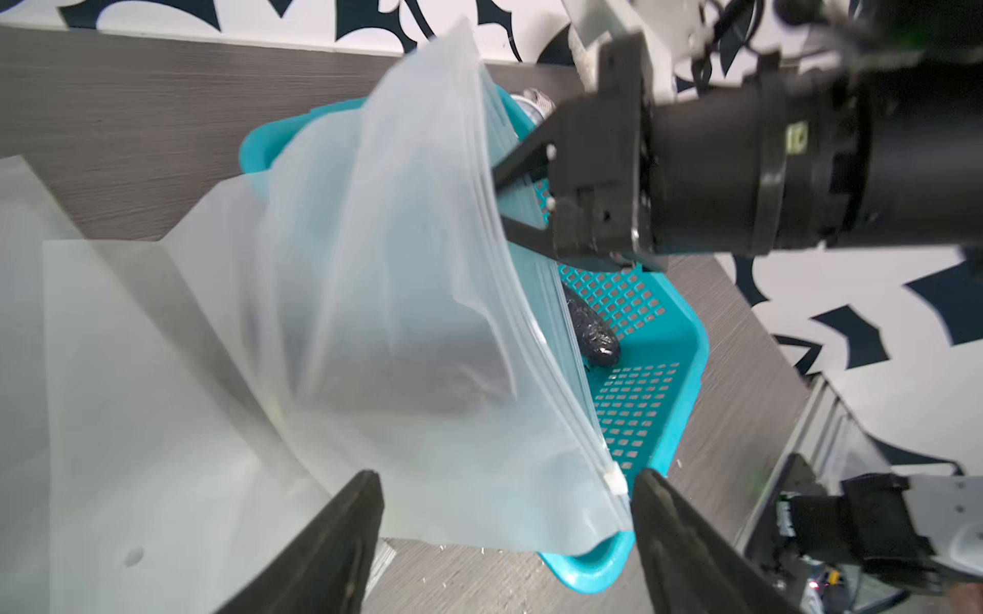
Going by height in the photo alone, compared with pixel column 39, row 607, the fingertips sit higher.
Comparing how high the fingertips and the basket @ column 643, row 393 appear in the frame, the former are lower.
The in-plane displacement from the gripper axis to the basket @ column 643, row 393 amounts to 134 millimetres to the right and 135 millimetres down.
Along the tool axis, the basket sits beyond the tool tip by 187 millimetres.
